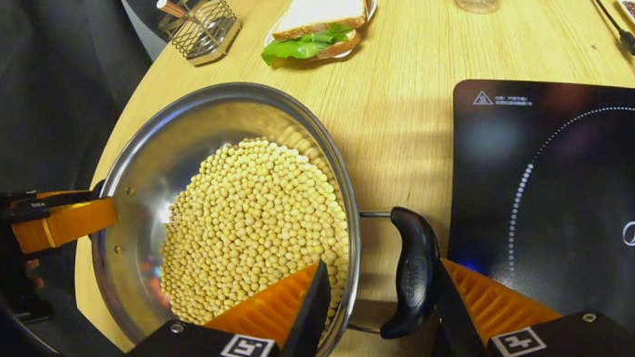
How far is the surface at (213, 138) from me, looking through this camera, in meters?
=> 0.262
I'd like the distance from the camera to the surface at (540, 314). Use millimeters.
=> 72
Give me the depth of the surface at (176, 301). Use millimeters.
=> 233
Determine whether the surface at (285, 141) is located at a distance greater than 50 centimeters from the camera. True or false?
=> False
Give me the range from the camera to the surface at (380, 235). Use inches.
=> 8.5
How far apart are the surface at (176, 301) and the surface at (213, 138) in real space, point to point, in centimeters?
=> 18.1
